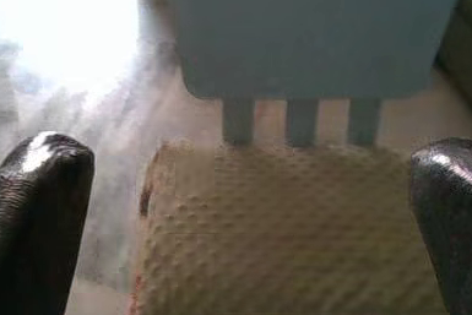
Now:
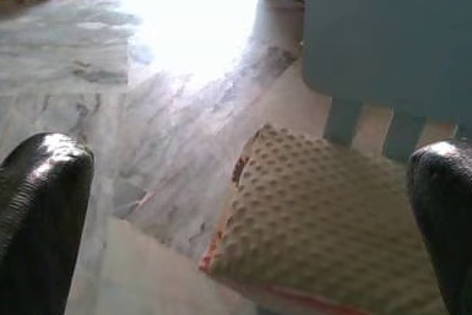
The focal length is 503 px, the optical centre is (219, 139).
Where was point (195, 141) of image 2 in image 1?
[104, 163]
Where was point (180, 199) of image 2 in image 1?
[102, 228]
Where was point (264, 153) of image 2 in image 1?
[167, 177]
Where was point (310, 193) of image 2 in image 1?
[222, 209]
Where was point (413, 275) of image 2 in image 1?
[342, 267]
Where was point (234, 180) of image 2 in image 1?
[143, 213]
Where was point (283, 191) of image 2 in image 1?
[195, 216]
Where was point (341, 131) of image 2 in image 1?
[240, 130]
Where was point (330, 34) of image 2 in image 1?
[203, 39]
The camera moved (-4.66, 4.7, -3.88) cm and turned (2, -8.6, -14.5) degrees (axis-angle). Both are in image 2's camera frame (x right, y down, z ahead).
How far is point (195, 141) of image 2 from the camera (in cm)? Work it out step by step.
In image 1: (104, 163)
Lens distortion: small
With the camera's turn undone = (104, 163) rotated by (-2, 8.6, 14.5) degrees = (176, 160)
Disparity in x = 176 - 195 = -19 px
Pixels from centre = 176 - 219 = -43 px
Depth = (focal length · move right - pixels from centre · move ahead) / disparity = (503 · (-4.66) - (-43) · (-3.88)) / (-19) = (-2343.98 - 166.84) / (-19) = -2510.82 / (-19) = 132.1 cm
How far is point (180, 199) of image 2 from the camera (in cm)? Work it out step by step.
In image 1: (102, 228)
Lens distortion: small
With the camera's turn undone = (102, 228) rotated by (-2, 8.6, 14.5) degrees = (158, 221)
Disparity in x = 158 - 180 = -22 px
Pixels from centre = 158 - 219 = -61 px
Depth = (focal length · move right - pixels from centre · move ahead) / disparity = (503 · (-4.66) - (-61) · (-3.88)) / (-22) = (-2343.98 - 236.68) / (-22) = -2580.66 / (-22) = 117.3 cm
